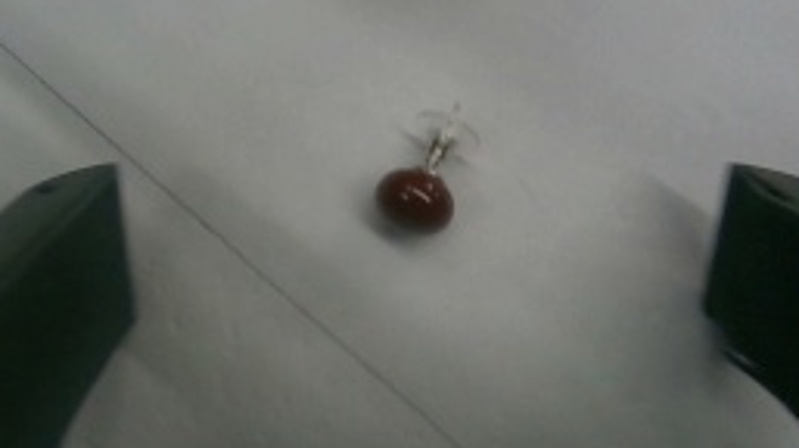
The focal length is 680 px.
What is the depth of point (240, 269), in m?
0.10
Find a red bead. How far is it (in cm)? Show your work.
Pixel: (415, 200)
Endpoints: (377, 200), (452, 200)
Size in the image = 452 - 377 = 75 px
Real size ≈ 1.1 cm
Distance = focal length * real size / size in the image = 680 * 1.1 / 75 = 10.0 cm
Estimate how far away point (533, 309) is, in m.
0.10
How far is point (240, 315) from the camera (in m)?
0.10
